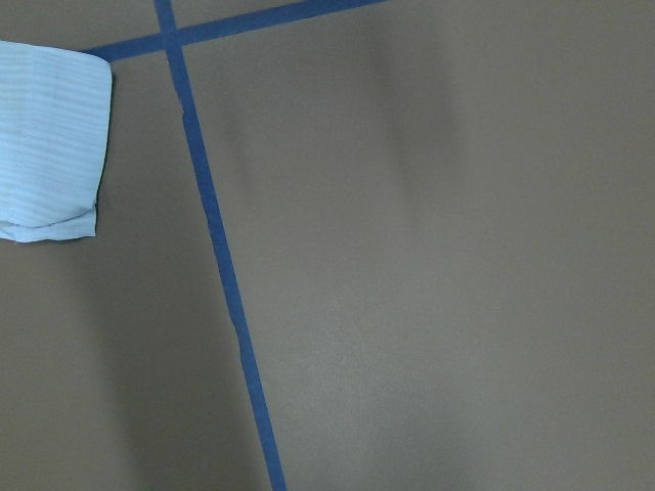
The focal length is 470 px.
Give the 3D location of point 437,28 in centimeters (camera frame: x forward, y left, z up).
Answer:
(29.0, -6.7, 13.3)

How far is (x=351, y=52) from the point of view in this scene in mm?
292

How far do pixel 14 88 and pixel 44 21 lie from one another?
0.045 meters

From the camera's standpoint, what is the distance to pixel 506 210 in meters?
0.309

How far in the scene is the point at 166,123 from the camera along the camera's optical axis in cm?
29.7

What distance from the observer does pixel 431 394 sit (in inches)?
12.89

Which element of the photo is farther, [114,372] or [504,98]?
[114,372]

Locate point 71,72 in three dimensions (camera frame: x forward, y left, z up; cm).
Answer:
(28.9, 15.8, 10.6)

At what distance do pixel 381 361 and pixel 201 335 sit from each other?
124 millimetres

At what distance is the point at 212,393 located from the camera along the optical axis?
325mm

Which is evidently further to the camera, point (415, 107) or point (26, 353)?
point (26, 353)

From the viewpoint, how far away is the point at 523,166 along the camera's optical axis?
0.999ft

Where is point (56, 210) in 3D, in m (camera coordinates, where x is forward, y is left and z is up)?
(0.300, 0.173, 0.021)

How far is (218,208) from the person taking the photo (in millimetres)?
306

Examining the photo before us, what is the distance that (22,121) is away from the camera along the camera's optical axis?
29.4cm

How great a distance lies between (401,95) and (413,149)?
34 millimetres

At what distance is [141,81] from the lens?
293mm

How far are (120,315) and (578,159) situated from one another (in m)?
0.317

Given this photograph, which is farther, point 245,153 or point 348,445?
point 348,445

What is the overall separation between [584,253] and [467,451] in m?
0.158

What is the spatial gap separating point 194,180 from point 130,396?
0.156 meters
